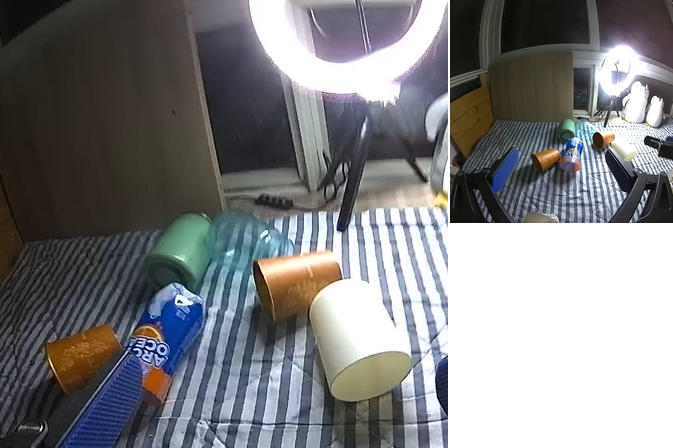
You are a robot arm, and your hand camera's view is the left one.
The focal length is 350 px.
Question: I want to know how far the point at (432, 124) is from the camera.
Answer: Looks like 48.3 cm.

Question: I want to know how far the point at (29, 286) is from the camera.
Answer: Looks like 62.7 cm.

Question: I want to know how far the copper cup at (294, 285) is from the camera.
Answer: Looks like 36.2 cm.

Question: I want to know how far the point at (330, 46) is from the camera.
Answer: Looks like 51.5 cm.

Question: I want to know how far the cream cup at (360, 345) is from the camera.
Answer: Looks like 25.8 cm.

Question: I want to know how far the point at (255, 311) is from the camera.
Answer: Looks like 42.3 cm.

